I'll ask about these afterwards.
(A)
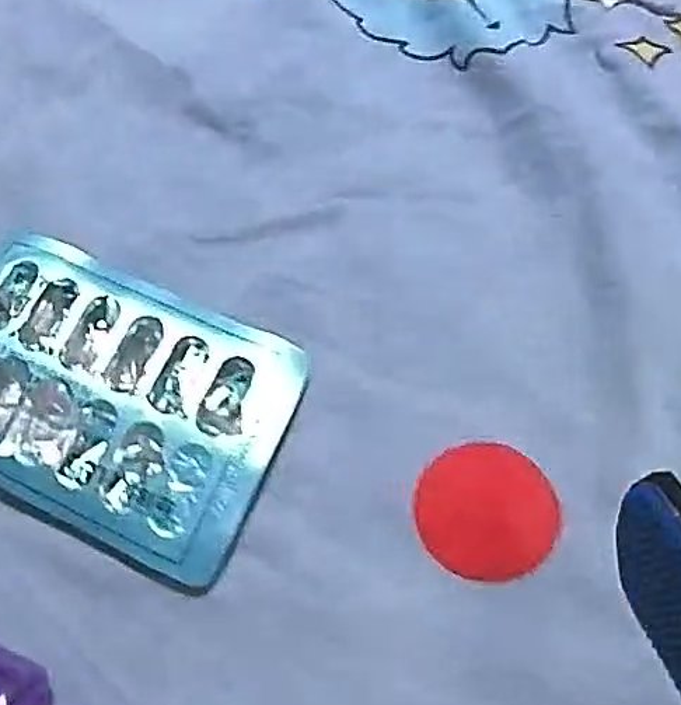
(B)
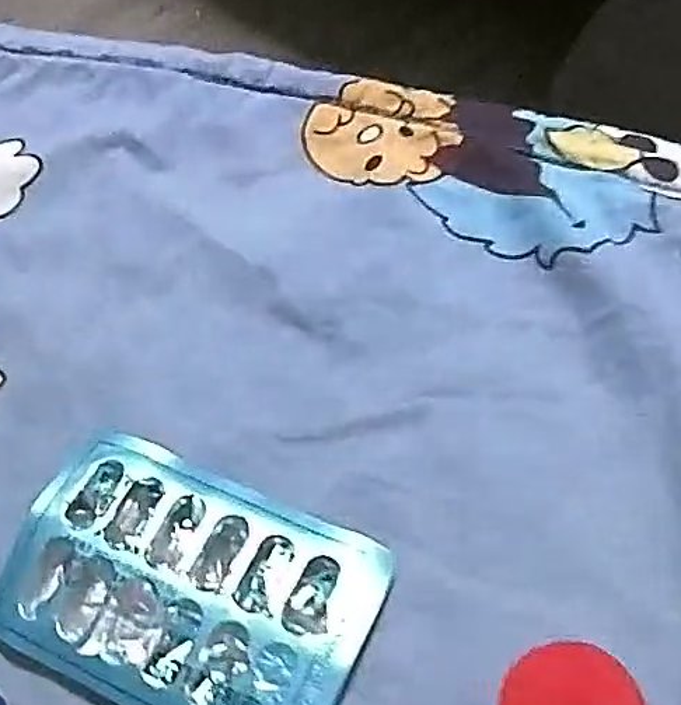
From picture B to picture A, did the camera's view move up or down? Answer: down
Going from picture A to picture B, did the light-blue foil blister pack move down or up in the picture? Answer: down
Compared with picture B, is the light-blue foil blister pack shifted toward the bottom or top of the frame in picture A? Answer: top
